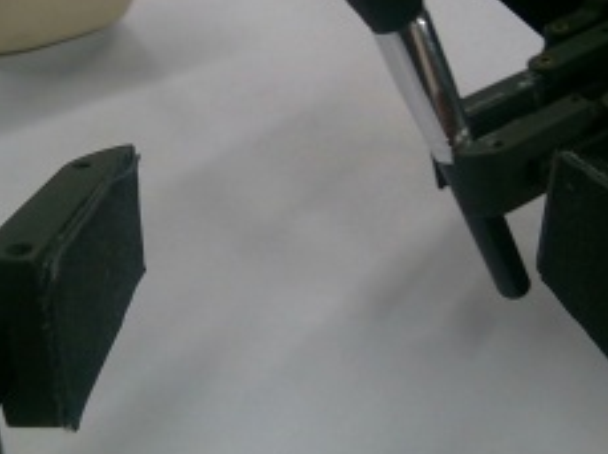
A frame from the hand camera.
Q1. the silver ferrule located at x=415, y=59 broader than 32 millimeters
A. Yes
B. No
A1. B

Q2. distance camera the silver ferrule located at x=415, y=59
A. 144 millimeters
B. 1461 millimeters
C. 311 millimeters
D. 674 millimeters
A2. A

